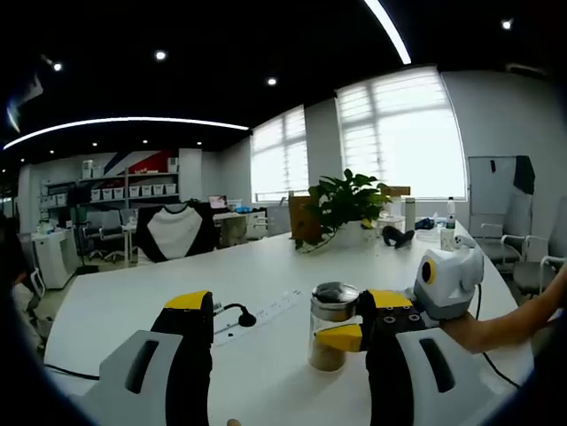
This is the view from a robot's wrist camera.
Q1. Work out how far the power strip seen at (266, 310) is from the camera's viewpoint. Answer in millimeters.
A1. 382

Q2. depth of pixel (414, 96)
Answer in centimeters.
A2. 165

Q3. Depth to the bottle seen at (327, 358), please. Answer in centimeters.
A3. 18

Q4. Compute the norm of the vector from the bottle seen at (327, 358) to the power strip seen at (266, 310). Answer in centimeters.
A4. 23

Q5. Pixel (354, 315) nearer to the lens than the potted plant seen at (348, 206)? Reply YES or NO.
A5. YES

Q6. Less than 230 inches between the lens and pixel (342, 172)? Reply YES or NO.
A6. YES

